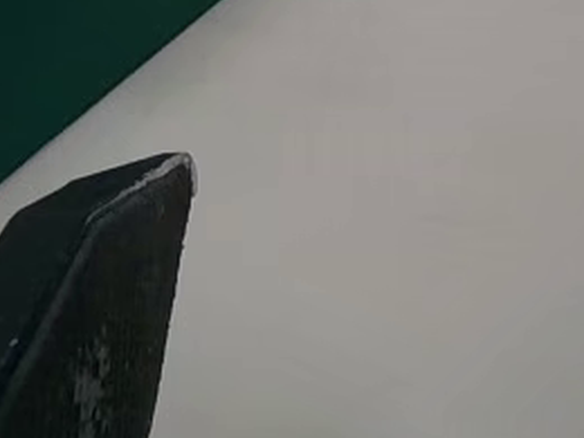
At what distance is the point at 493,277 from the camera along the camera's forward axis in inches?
5.99

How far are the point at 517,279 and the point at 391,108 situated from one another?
2.14 inches

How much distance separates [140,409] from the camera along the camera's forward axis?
87mm

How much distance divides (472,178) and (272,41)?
69 millimetres

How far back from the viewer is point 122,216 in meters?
0.082

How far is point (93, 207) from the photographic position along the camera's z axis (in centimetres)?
7.9

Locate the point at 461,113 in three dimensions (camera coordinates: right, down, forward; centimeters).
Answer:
(3.6, -2.2, 18.6)

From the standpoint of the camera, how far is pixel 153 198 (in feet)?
0.293

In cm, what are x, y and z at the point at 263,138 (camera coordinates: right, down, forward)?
(-0.6, -1.7, 18.7)

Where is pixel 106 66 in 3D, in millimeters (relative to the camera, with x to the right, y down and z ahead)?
(-40, -34, 200)

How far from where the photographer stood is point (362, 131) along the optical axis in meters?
0.186

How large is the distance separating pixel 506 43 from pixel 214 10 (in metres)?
0.076

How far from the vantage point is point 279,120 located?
7.53 inches

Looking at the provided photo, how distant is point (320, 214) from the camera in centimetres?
16.8

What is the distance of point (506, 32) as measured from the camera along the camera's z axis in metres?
0.208

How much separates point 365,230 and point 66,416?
0.323 ft
